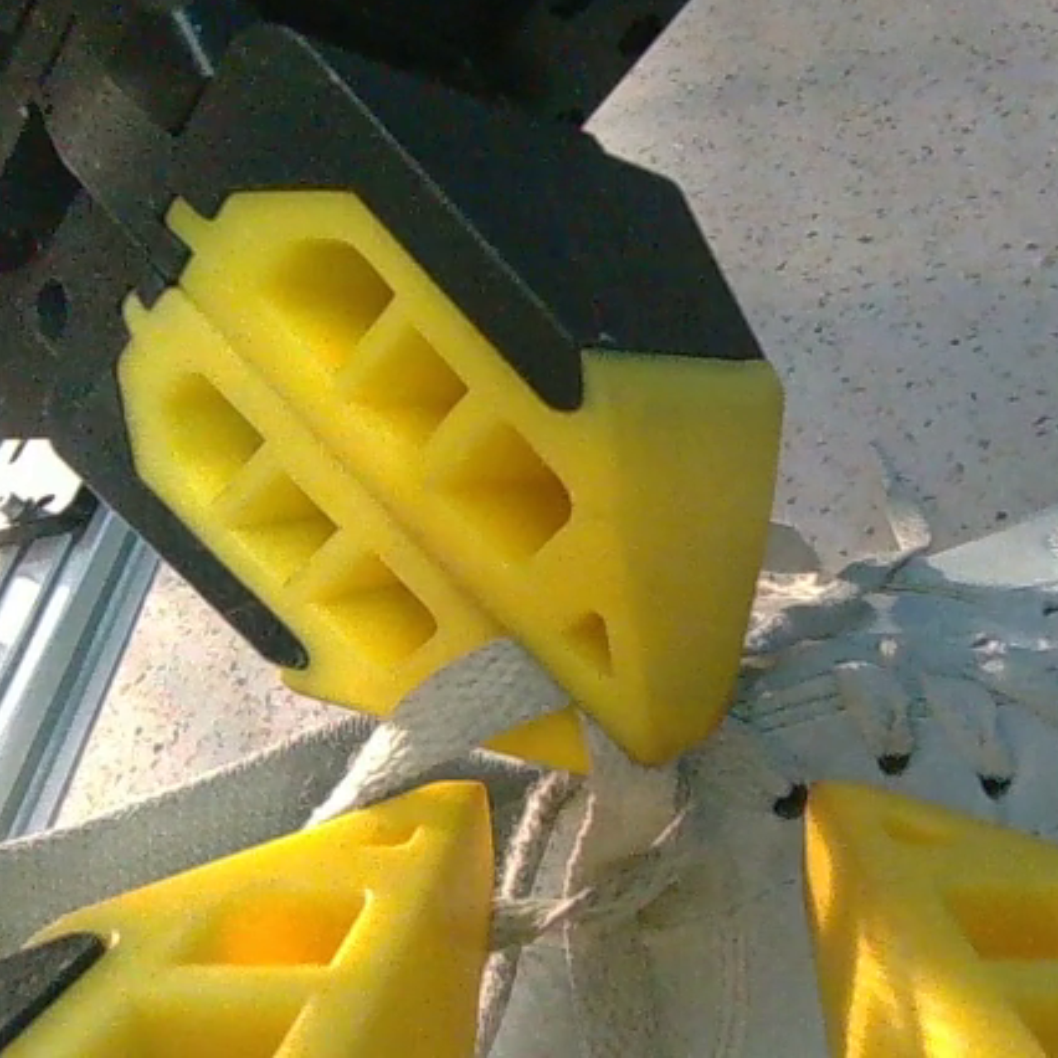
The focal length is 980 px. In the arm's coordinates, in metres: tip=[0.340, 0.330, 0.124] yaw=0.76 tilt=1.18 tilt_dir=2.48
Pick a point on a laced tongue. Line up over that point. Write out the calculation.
Laced tongue: at (654, 959)
Spot straight below the gripper: (663, 848)
Error right in the image ≈ -0.007 m
Error up in the image ≈ -0.006 m
Image right, in the arm's axes = (cos(yaw), sin(yaw)) = (cos(0.76), sin(0.76)) = (0.725, 0.689)
Image up, in the arm's axes = (-sin(yaw), cos(yaw)) = (-0.689, 0.725)
Move = error right × image right + error up × image up = -0.007 × (0.725, 0.689) + (-0.006) × (-0.689, 0.725) = (-0.001, -0.009) m
New position = tip + move = (0.340, 0.330) + (-0.001, -0.009) = (0.339, 0.321) m
Distance to move = √((-0.001)² + (-0.009)²) = 0.009 m
Already lined up (within 0.02 m)? 0.009 < 0.02, so yes
